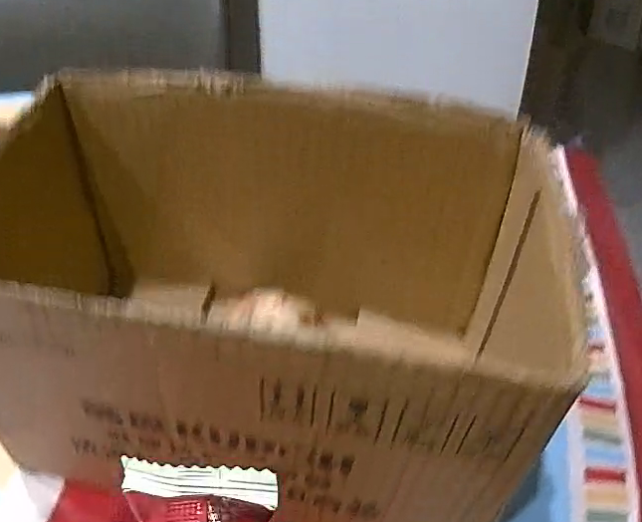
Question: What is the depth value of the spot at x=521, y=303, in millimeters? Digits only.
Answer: 255

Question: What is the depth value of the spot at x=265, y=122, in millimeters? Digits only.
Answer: 286

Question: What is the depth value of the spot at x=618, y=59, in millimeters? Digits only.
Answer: 2950

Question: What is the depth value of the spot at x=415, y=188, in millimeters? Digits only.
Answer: 297

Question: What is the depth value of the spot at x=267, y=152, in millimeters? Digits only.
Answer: 298

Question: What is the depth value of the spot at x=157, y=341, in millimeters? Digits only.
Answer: 173

